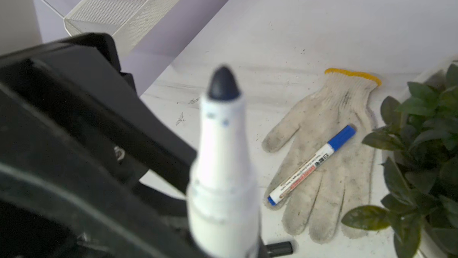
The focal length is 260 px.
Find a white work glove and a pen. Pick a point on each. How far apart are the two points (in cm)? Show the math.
White work glove: pixel (336, 189), depth ≈ 31.0 cm
Pen: pixel (330, 147), depth ≈ 32.6 cm
Offset in the image plane ≈ 4.4 cm
Depth offset = 32.6 - 31.0 = 1.6 cm
Straight-line distance = sqrt(offset in the image plane^2 + depth offset^2) = sqrt(4.4^2 + 1.6^2) = 4.7 cm
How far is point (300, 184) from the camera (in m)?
0.334
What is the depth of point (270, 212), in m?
0.341
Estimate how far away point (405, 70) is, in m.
0.342
